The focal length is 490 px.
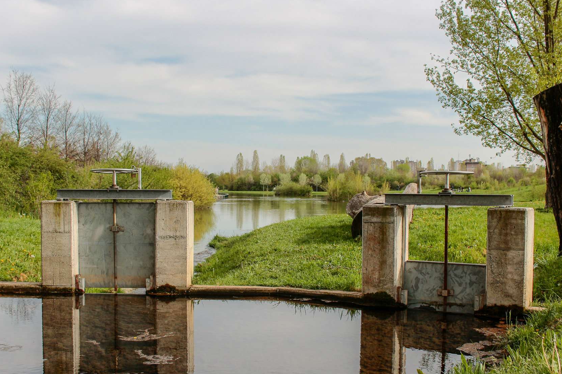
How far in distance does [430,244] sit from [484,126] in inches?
390

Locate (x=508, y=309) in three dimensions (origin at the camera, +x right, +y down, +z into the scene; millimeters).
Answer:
(3335, 1801, 7193)

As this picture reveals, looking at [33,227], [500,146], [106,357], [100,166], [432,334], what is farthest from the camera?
[100,166]

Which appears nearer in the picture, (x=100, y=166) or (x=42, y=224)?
(x=42, y=224)

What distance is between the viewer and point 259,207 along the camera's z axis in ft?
178

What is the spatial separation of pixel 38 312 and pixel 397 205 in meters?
5.92

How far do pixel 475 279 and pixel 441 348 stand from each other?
6.94 feet

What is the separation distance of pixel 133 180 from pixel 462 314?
30.8 meters

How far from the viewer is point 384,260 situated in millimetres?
7758

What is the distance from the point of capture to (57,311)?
747 centimetres

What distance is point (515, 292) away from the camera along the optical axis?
716 cm

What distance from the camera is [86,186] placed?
2966cm

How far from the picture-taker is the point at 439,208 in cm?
1935

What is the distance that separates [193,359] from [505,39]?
18.7 meters

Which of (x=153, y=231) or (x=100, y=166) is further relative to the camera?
(x=100, y=166)

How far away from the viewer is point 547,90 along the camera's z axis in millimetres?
9482

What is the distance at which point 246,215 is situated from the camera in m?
42.3

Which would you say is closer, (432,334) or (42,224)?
(432,334)

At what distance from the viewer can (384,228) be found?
7712mm

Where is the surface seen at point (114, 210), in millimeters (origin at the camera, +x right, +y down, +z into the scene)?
(-3053, 430, 8792)

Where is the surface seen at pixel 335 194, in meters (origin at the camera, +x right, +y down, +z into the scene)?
(8.25, 1.11, 73.64)

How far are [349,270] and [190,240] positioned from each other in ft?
11.8

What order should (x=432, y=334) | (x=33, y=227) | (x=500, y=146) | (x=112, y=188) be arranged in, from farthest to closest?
1. (x=500, y=146)
2. (x=33, y=227)
3. (x=112, y=188)
4. (x=432, y=334)
